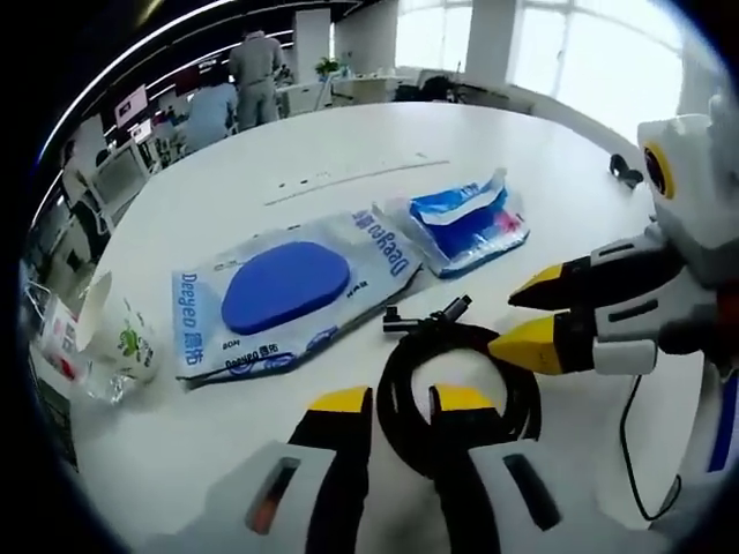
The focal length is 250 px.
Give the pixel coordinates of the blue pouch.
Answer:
(468, 219)

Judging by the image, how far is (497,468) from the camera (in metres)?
0.051

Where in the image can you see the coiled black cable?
[457, 381]

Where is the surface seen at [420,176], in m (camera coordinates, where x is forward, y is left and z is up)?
(0.323, -0.040, 0.155)

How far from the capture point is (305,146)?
16.31 inches

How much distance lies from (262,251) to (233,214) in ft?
0.425

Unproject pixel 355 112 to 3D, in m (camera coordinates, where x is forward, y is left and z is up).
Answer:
(0.613, 0.116, 0.532)

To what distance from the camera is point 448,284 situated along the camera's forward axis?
0.202 metres

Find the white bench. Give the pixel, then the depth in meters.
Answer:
(345, 140), 0.427 meters

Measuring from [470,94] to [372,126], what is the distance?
7.297 ft

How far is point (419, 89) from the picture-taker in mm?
1853

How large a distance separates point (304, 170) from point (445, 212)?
257mm

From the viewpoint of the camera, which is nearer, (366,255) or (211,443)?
(211,443)

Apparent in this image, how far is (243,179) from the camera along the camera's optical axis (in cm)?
33.2

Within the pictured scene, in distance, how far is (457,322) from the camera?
179 millimetres

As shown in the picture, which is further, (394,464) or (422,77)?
(422,77)

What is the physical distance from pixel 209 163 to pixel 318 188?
1.330 ft

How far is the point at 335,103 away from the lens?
2994 millimetres

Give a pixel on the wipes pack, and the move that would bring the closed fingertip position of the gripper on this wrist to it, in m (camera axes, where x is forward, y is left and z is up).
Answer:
(289, 289), offset (0.053, 0.077, 0.047)

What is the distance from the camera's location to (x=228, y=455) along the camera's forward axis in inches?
4.15

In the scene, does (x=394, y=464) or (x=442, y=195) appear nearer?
(x=394, y=464)
